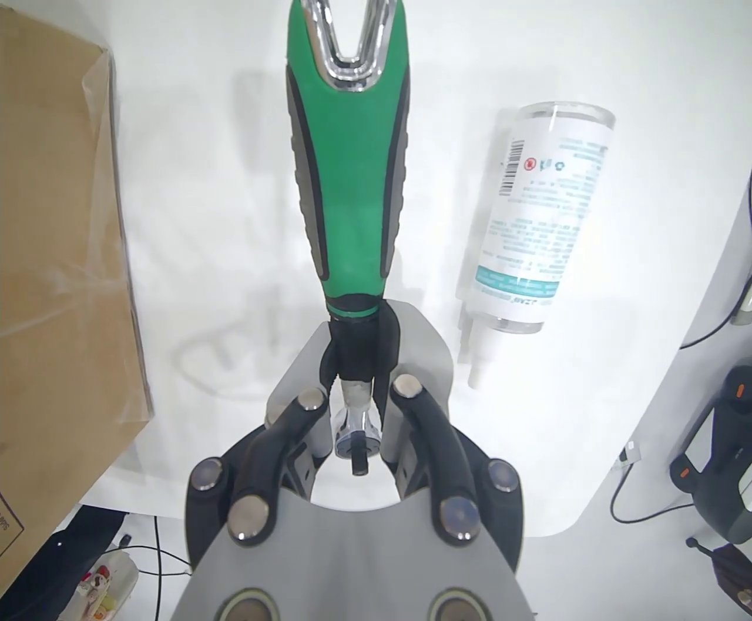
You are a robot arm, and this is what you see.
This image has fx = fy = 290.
(1) What's the actual width across the bottle at [540, 217]?
Solution: 3.6 cm
(2) Can you tell how far the worktop at [205, 176] is from the camera?
Solution: 14.4 cm
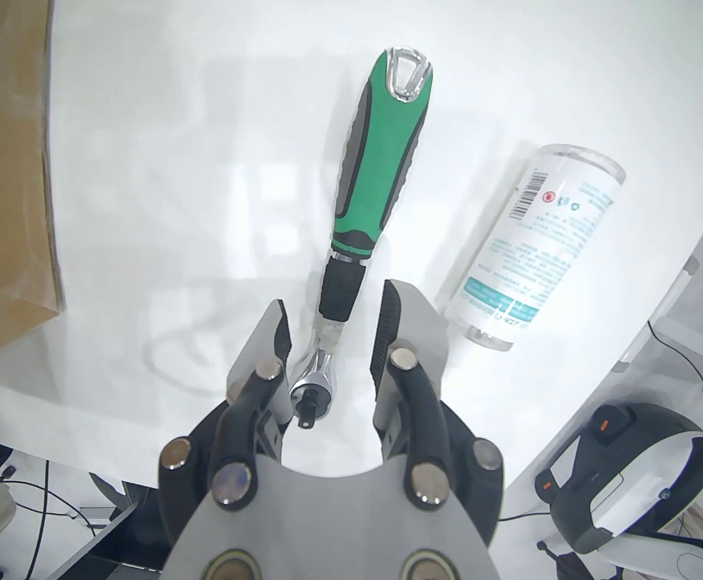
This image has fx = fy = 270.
(3) What's the actual width across the white printed label at [540, 242]?
Solution: 3.9 cm
(4) Can you tell how far the white printed label at [540, 242] is from the camera?
Solution: 11.5 cm
